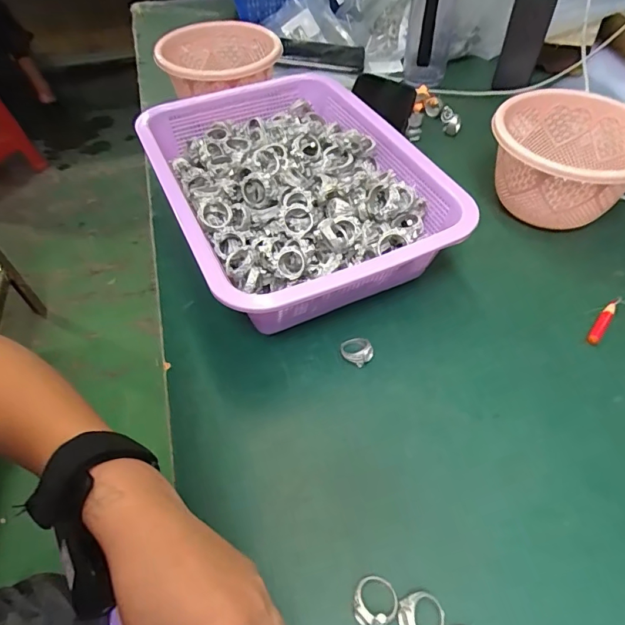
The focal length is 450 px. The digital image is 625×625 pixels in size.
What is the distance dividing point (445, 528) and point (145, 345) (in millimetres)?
1150

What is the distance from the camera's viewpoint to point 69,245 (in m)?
1.566

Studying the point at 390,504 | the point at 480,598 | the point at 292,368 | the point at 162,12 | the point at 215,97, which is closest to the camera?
the point at 480,598

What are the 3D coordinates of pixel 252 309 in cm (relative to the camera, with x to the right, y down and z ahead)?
(-4.0, -0.2, 30.4)

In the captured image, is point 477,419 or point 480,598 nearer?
point 480,598

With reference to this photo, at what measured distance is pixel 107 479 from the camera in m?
0.229

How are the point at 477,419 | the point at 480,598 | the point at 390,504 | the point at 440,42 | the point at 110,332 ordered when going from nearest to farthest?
1. the point at 480,598
2. the point at 390,504
3. the point at 477,419
4. the point at 440,42
5. the point at 110,332

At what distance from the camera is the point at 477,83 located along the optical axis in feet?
2.302

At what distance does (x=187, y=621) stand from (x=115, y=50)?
228.8 cm

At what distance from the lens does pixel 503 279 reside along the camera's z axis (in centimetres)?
43.0

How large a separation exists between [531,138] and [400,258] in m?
0.300

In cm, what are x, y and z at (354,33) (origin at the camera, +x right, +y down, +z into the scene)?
(7.1, -47.3, 76.8)

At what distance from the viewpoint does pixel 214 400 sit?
0.360 metres

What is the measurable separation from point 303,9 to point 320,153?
47.9 centimetres

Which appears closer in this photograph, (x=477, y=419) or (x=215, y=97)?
(x=477, y=419)

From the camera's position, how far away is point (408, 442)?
1.083 feet

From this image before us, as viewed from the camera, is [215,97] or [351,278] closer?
[351,278]

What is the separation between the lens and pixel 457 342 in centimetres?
38.3

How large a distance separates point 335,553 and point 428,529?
6.3cm

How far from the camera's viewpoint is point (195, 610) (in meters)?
0.192

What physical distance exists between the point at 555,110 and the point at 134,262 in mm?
1313

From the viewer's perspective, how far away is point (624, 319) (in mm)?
391

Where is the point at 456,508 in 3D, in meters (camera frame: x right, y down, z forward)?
(0.096, 0.130, 0.300)
